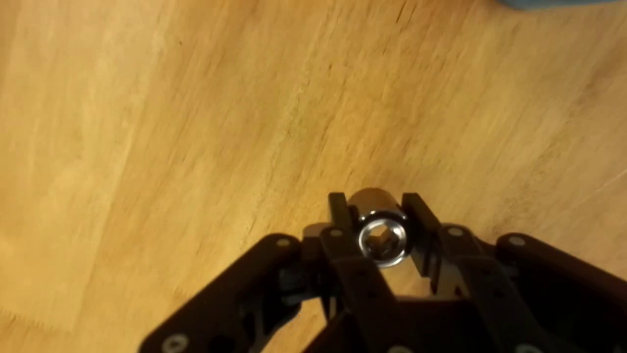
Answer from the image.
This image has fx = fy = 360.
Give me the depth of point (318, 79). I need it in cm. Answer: Maybe 20.6 cm.
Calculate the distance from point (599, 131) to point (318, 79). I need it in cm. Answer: It's about 16.8 cm.
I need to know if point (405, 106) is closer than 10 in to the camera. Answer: Yes
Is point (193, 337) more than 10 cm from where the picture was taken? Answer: No
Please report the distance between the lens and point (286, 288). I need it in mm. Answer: Roughly 117 mm from the viewpoint.
